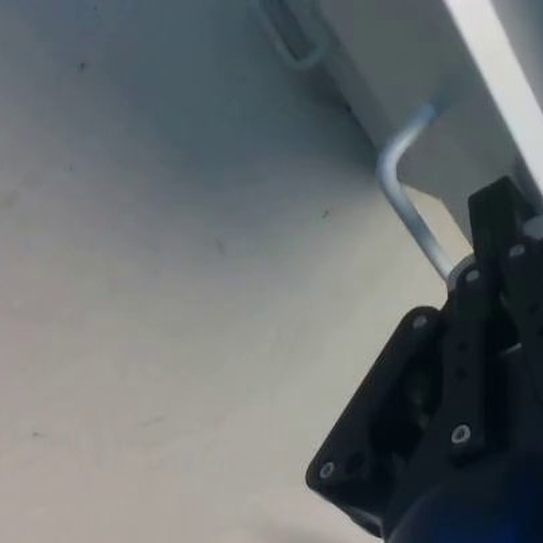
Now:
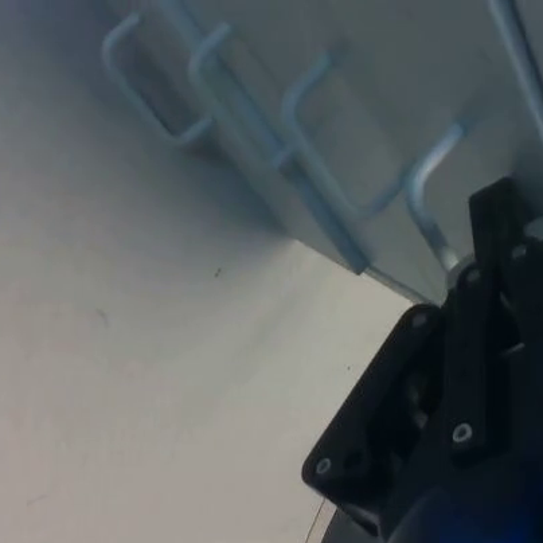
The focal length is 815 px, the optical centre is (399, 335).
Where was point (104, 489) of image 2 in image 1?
[212, 419]
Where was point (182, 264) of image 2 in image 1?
[293, 202]
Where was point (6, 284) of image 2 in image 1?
[136, 206]
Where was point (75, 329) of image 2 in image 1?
[195, 257]
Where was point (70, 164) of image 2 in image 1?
[198, 95]
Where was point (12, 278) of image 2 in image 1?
[142, 201]
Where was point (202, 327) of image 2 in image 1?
[308, 267]
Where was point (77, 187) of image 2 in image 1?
[203, 118]
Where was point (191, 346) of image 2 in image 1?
[297, 285]
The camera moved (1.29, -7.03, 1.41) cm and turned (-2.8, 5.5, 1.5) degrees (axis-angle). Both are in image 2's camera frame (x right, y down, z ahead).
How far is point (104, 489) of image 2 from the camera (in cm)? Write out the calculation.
Match in image 1: (212, 419)
Lens distortion: small
Without the rotation = (212, 419) rotated by (2.8, -5.5, -1.5) degrees = (130, 387)
Disparity in y = 387 - 489 = -102 px
Pixels from centre = 387 - 335 = 52 px
Depth = (focal length × move down - pixels from centre × move ahead) / disparity = (815 × (-7.03) - 52 × 1.41) / (-102) = (-5729.45 - 73.32) / (-102) = -5802.77 / (-102) = 56.9 cm
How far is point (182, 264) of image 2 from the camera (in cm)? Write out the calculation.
Match in image 1: (293, 202)
Lens distortion: small
Without the rotation = (293, 202) rotated by (2.8, -5.5, -1.5) degrees = (207, 162)
Disparity in y = 162 - 264 = -102 px
Pixels from centre = 162 - 335 = -173 px
Depth = (focal length × move down - pixels from centre × move ahead) / disparity = (815 × (-7.03) - (-173) × 1.41) / (-102) = (-5729.45 - (-243.93)) / (-102) = -5485.52 / (-102) = 53.8 cm
